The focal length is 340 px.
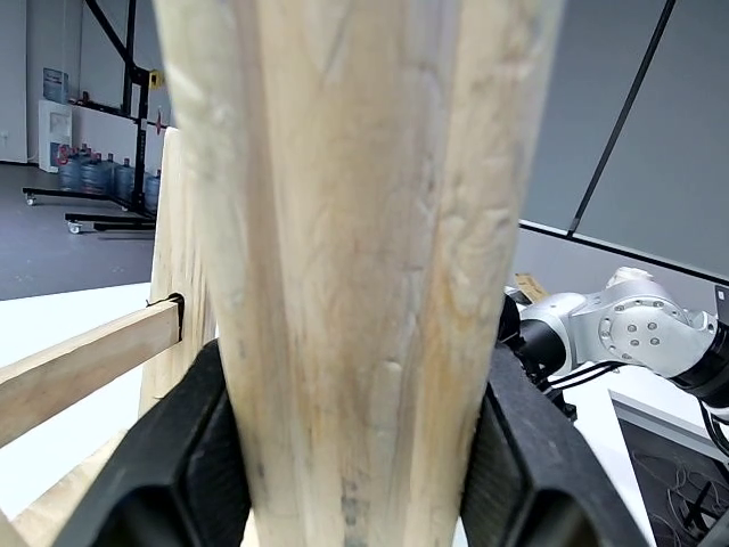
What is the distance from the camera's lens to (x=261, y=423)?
6.2 centimetres

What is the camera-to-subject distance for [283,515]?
0.232 feet

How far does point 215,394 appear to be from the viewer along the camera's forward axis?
62 mm

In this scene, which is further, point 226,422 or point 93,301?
point 93,301

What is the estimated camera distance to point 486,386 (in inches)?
2.54

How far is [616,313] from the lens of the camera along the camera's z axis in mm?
279

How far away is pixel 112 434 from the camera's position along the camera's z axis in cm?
27.7

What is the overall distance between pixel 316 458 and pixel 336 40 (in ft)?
0.210

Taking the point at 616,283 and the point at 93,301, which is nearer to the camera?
the point at 616,283

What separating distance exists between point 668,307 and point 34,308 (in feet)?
2.104

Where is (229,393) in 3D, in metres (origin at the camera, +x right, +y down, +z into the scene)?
(-0.024, 0.017, 0.062)

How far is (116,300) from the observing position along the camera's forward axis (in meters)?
0.473

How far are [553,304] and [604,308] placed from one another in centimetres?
4.1

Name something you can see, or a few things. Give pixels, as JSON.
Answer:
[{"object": "crossbar", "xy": [79, 366]}, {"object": "leg", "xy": [353, 227]}]

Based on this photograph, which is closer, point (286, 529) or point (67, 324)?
point (286, 529)

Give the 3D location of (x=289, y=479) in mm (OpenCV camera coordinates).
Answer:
(-14, 35, 66)

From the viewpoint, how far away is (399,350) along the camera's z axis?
56mm

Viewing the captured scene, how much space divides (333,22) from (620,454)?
560mm
